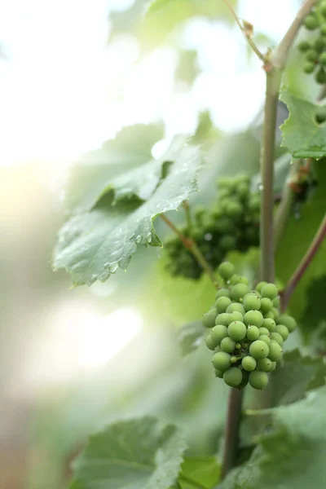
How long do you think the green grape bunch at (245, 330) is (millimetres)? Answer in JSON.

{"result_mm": 79}

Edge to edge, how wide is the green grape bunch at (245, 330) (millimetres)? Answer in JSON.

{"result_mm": 54}

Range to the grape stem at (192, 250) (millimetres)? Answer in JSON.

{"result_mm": 661}

